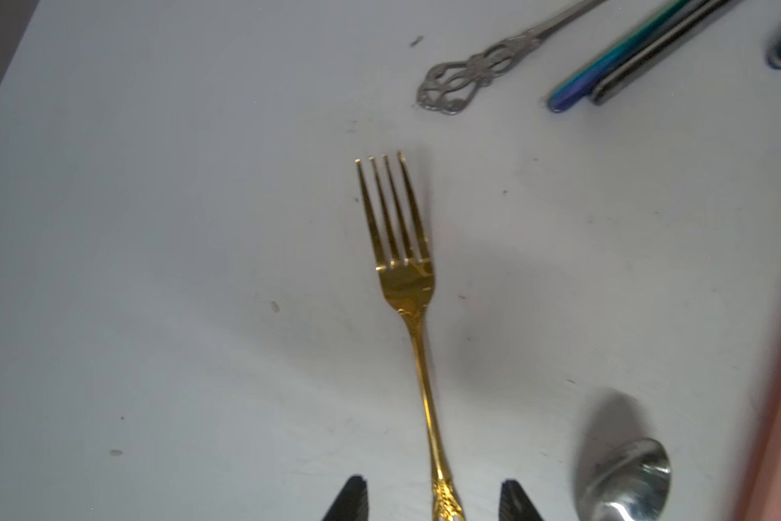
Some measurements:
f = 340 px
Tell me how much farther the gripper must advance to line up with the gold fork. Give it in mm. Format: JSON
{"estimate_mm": 79}
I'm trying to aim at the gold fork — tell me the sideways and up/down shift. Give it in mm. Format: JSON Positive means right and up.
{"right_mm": -11, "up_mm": 2}
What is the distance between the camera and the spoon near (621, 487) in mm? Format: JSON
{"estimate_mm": 147}
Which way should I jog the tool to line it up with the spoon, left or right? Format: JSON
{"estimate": "right"}
